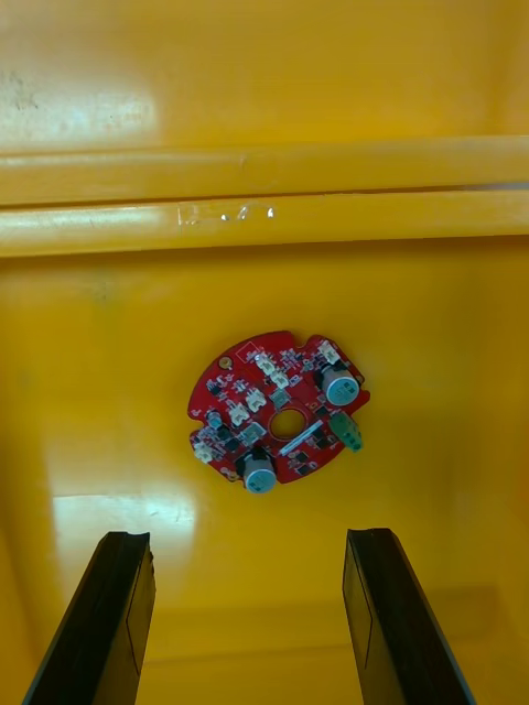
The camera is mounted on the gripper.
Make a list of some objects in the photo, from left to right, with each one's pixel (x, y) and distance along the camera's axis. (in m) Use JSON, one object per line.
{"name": "yellow plastic bin", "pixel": [181, 183], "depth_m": 0.139}
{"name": "red circuit board", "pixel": [236, 403], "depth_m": 0.218}

